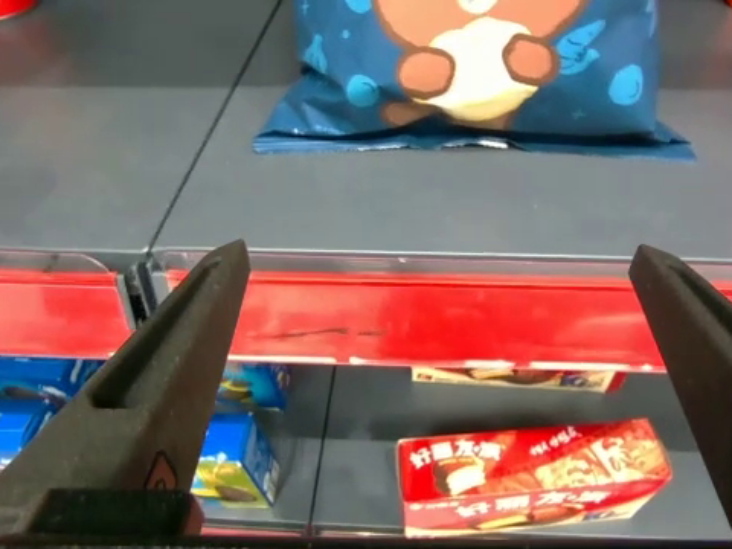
Comparing how far the point at (407, 491) and the point at (577, 383) are from the camera, the nearer is the point at (407, 491).
The depth of the point at (610, 253) is 19.5 centimetres.
The distance of the point at (610, 253) from the point at (144, 109) is about 25.5 centimetres.
The estimated depth of the point at (488, 304) from the camera is 19.8 centimetres.
The range from the camera to the point at (144, 109) is 28.6 centimetres.
